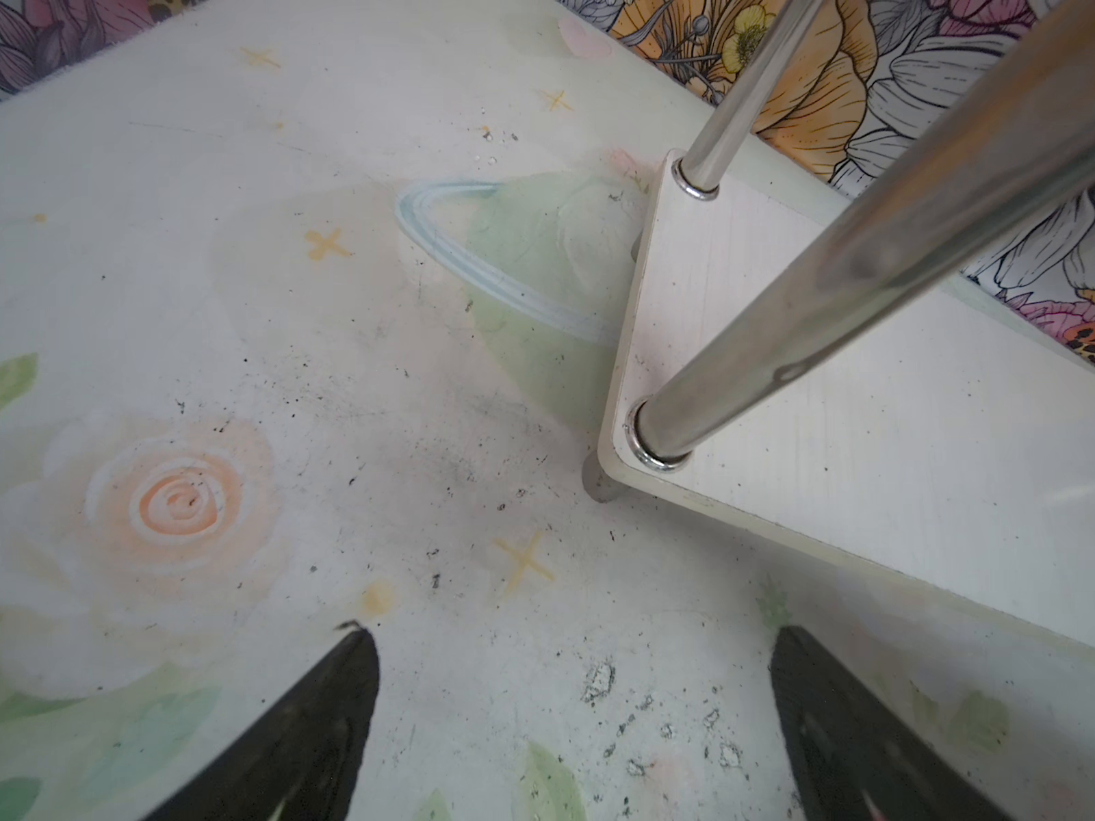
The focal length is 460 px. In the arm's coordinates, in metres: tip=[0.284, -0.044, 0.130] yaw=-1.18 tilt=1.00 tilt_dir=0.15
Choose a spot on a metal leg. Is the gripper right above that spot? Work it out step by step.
Metal leg: at (1072, 104)
Where the gripper would land: (478, 660)
Gap right in the picture ≈ 0.047 m
Gap up in the picture ≈ 0.067 m
Picture right, in the arm's axes = (cos(yaw), sin(yaw)) = (cos(-1.18), sin(-1.18)) = (0.381, -0.925)
Picture up, in the arm's axes = (-sin(yaw), cos(yaw)) = (0.925, 0.381)
Move = gap right · picture right + gap up · picture up = 0.047 · (0.381, -0.925) + 0.067 · (0.925, 0.381) = (0.080, -0.018) m
Target = tip + move = (0.284, -0.044) + (0.080, -0.018) = (0.364, -0.062) m
Length of the move = √(0.080² + (-0.018)²) = 0.082 m
Lined up (within 0.02 m)? 0.082 ≥ 0.02, so no
